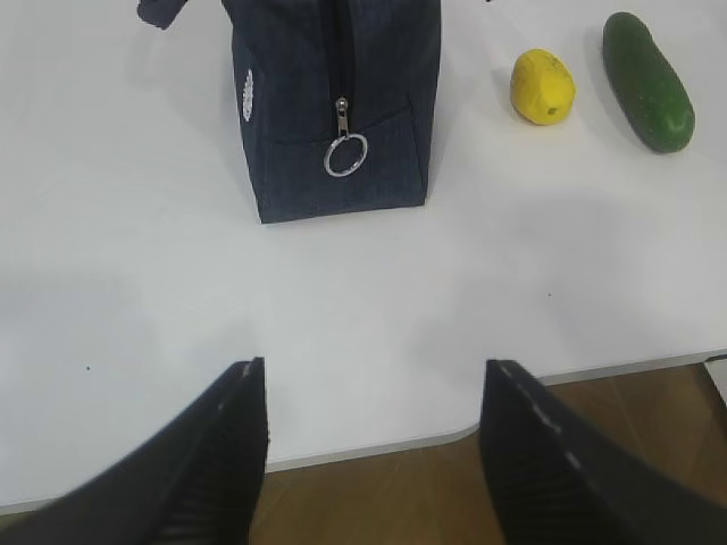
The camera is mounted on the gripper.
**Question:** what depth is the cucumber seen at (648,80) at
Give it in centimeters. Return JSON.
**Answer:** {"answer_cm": 47.5}

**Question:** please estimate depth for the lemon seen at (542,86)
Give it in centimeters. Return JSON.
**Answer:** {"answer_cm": 46.6}

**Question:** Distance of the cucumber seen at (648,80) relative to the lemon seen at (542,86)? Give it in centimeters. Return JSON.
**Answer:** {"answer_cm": 9.2}

